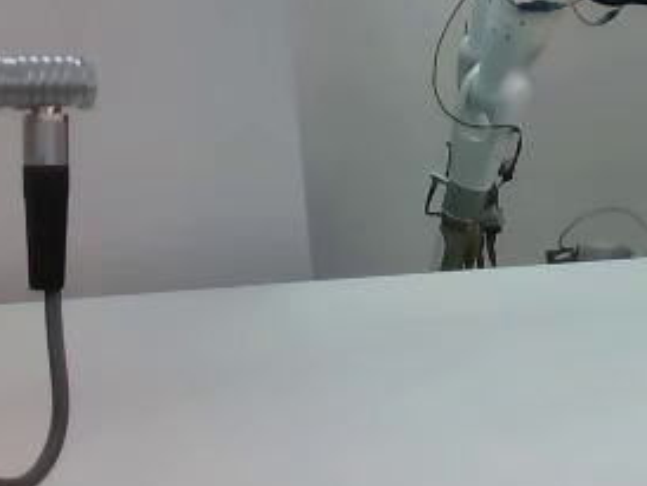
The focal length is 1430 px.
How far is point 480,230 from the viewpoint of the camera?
2007 millimetres

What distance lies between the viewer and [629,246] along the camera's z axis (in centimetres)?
241.1

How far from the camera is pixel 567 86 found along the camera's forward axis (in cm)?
255.7

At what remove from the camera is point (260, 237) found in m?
0.790

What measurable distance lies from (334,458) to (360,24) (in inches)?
84.59

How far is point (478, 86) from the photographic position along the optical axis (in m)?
1.911

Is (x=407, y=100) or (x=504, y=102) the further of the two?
(x=407, y=100)

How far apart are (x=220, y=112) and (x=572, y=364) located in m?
0.265

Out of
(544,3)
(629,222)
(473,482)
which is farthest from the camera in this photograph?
(629,222)

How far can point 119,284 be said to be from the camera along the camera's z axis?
31.30 inches

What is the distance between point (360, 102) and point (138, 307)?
1.968m

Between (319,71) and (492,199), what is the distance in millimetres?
755

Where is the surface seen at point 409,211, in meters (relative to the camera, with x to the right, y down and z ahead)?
(0.162, -0.060, 2.709)

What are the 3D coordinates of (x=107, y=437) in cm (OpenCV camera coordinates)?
(-8.3, 7.5, 57.1)

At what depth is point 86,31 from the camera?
760 millimetres

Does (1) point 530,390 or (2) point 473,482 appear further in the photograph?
(1) point 530,390

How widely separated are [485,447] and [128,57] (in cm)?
33.5

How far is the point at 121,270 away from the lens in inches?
31.25

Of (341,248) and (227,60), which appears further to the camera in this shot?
(341,248)

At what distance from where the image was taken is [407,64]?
2636 millimetres

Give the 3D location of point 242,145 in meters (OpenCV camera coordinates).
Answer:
(-0.044, -0.053, 0.777)

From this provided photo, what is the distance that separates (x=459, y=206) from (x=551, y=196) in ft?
2.143

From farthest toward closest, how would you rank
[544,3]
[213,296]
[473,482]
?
[544,3], [213,296], [473,482]
